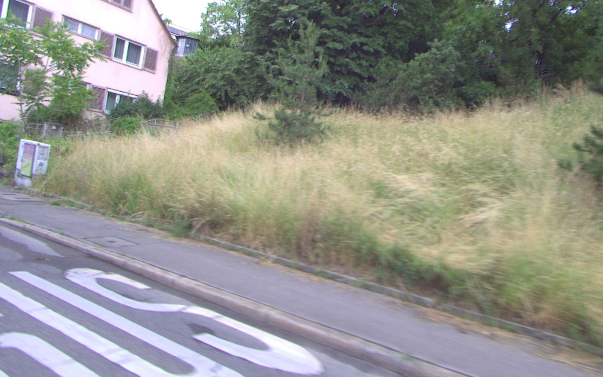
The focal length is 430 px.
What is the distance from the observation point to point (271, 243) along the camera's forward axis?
743 cm

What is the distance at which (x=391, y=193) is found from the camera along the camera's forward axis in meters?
9.10

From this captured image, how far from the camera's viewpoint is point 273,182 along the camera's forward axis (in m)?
7.95

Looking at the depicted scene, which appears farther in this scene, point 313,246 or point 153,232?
point 153,232

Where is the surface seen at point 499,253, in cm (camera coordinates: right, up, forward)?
(248, -78, 512)

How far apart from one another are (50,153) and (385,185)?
32.4 ft

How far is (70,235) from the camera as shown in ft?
25.8

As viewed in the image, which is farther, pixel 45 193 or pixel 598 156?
pixel 45 193

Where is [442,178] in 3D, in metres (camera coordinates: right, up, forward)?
(3.21, 0.22, 9.42)

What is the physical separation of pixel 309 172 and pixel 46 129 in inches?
579

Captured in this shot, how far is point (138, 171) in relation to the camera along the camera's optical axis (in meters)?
10.5

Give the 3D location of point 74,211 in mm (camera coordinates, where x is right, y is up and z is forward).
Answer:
(-5346, -504, 10771)

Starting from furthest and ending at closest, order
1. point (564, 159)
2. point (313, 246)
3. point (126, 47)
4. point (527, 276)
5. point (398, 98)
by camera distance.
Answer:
point (126, 47) → point (398, 98) → point (564, 159) → point (313, 246) → point (527, 276)

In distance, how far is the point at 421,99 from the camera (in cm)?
2074

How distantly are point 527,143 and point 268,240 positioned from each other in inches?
285

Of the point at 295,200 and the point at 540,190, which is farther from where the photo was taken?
the point at 540,190

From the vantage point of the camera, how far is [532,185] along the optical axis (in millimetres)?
8334

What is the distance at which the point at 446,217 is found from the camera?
7.70 m

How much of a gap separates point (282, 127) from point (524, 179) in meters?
9.59

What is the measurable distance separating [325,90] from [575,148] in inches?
613

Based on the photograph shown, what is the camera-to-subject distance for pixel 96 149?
13024 millimetres

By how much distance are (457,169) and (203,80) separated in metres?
28.4

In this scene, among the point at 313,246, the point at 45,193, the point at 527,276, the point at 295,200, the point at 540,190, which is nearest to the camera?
the point at 527,276
